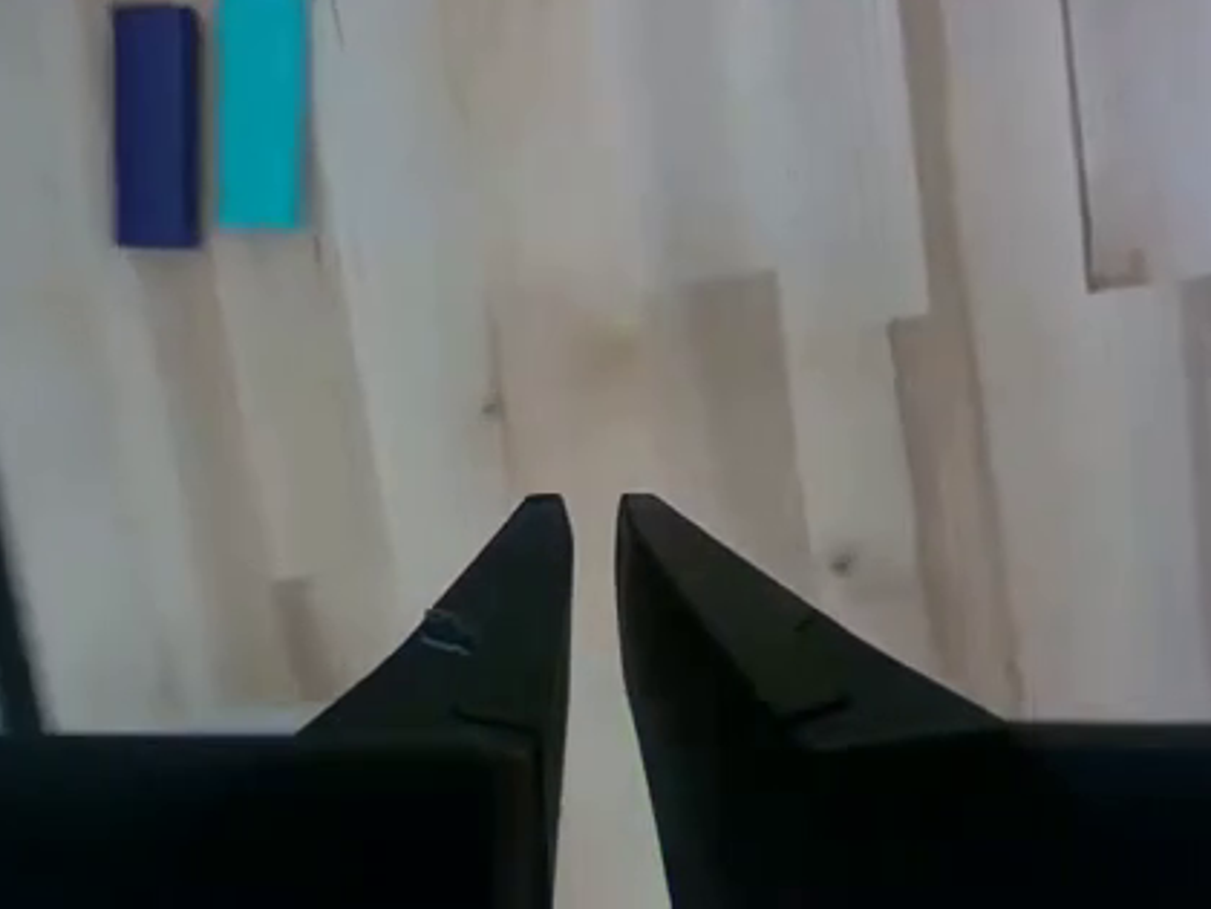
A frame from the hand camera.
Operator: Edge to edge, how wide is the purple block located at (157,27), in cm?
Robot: 2.5 cm
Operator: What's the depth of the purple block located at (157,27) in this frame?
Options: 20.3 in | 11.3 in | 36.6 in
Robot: 11.3 in
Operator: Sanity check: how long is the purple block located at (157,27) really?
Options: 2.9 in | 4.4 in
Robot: 2.9 in
